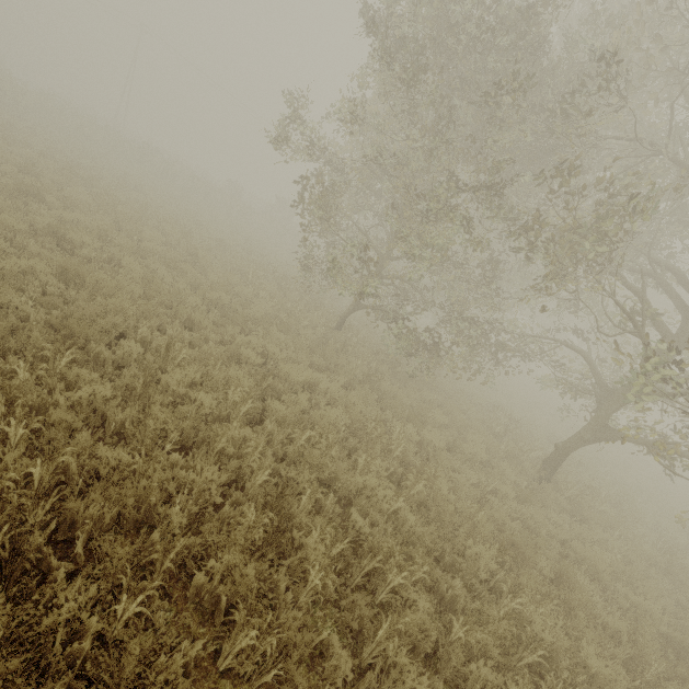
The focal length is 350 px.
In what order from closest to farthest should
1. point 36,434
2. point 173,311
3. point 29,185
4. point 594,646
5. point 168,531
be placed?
1. point 168,531
2. point 36,434
3. point 594,646
4. point 173,311
5. point 29,185

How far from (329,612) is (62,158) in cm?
2053

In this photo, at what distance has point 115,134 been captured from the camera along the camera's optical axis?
26687 mm

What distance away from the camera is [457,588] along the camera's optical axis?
499 centimetres

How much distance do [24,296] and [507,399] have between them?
18.5m

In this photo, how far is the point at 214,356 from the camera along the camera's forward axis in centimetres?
698

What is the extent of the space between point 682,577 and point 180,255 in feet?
56.3

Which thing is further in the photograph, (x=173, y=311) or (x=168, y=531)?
(x=173, y=311)

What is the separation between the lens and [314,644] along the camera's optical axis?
3599 millimetres

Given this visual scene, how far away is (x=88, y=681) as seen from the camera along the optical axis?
2712 millimetres

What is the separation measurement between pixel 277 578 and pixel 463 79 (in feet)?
37.3

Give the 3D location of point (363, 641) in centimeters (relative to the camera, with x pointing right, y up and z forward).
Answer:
(21, -337, 400)

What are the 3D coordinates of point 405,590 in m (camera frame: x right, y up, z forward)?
(0.80, -3.21, 4.58)

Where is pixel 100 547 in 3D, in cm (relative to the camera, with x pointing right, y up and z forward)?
(-246, -204, 355)

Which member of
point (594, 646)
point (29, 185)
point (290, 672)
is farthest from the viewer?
point (29, 185)

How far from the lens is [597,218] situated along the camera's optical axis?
666 cm

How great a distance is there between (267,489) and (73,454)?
2.30m

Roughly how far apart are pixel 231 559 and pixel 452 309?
11.0 metres

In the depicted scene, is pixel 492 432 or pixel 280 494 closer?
pixel 280 494

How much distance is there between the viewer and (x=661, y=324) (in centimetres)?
887

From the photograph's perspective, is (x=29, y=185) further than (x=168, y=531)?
Yes

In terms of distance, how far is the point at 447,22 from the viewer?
806 cm

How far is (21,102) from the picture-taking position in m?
21.2
